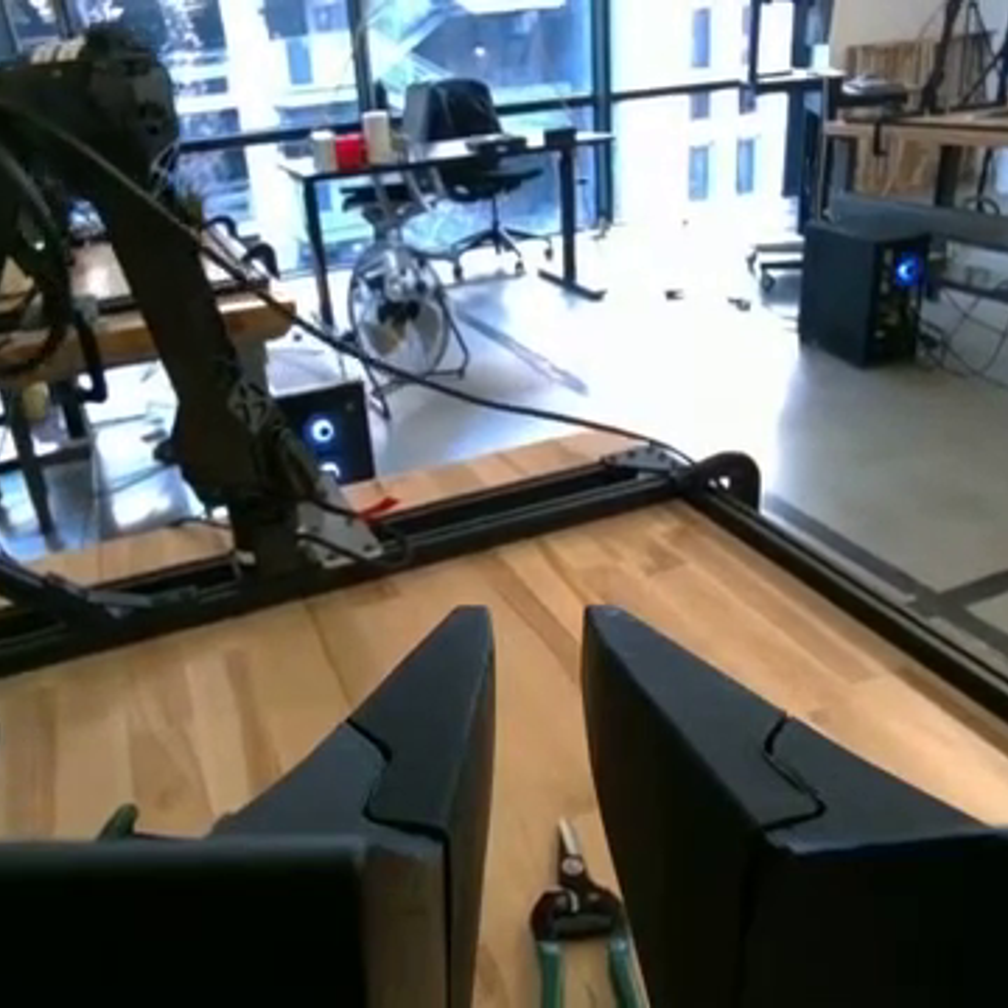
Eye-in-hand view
[request] Check this for me: is the computer tower seen at (866,256) narrower than 640 mm? Format: JSON
[reply] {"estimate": true}
[request] The computer tower seen at (866,256) is the destination. Which way should the handle seen at (547,947) be pushed: left or right? Format: JSON
[reply] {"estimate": "right"}
[request] With respect to the computer tower seen at (866,256), where is the handle seen at (547,947) in depth from the camera: farther or closer? Format: JSON
[reply] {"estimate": "closer"}
[request] To be placed on the computer tower seen at (866,256), does the handle seen at (547,947) have to go down or up in the frame? Format: JSON
[reply] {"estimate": "up"}
